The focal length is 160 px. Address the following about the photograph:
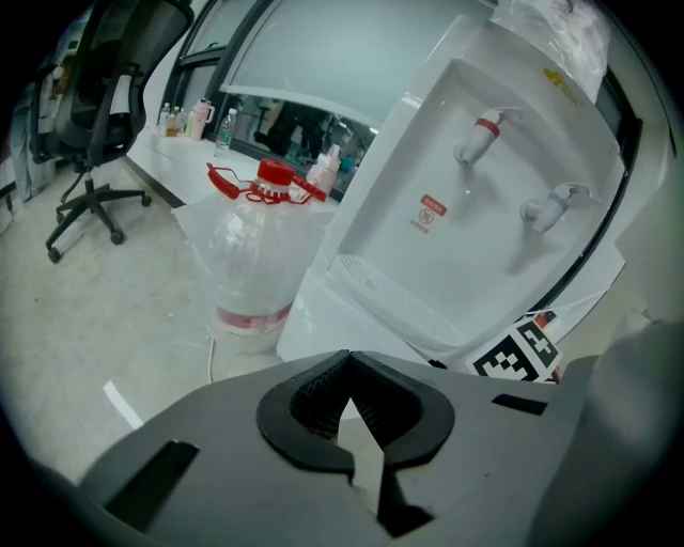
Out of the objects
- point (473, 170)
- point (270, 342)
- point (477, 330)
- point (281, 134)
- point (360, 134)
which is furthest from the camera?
point (281, 134)

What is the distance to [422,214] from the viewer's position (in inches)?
7.34

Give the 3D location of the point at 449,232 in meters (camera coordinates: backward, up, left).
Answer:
(-0.181, 0.050, -0.131)

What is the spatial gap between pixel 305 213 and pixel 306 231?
3.3 centimetres

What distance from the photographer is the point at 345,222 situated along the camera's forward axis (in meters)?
0.200

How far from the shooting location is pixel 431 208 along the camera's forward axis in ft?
0.589

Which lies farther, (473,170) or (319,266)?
(319,266)

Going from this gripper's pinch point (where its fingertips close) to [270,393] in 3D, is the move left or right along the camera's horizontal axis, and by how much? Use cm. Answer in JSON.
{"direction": "left", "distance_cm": 3.8}

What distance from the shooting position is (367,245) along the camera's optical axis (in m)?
0.233

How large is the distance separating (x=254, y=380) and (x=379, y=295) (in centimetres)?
16.9

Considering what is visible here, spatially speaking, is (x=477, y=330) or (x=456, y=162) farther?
(x=477, y=330)

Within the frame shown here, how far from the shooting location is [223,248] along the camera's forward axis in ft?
0.711

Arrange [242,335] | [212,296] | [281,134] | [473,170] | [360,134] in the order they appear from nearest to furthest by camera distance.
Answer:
[473,170]
[212,296]
[242,335]
[360,134]
[281,134]

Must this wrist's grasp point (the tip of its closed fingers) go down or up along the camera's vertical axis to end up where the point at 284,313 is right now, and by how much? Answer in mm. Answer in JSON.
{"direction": "down", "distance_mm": 46}

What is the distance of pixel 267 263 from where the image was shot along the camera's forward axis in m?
0.254

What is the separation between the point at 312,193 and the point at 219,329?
40.0 cm

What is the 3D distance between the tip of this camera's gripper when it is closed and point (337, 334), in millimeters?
200

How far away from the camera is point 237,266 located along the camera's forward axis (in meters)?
0.232

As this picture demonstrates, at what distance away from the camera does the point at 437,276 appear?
20.9 cm

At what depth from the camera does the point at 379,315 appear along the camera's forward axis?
0.714ft

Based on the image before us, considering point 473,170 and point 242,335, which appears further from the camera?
point 242,335

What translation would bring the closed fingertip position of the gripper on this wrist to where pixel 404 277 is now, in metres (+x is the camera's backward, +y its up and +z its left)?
(-0.120, 0.045, -0.078)

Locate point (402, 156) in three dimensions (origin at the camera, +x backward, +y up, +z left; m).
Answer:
(-0.154, 0.130, -0.063)

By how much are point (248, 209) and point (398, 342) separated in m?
0.320

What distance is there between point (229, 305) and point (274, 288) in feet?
0.319

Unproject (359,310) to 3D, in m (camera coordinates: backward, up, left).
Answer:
(-0.247, -0.061, -0.021)

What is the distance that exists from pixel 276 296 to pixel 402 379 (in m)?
0.294
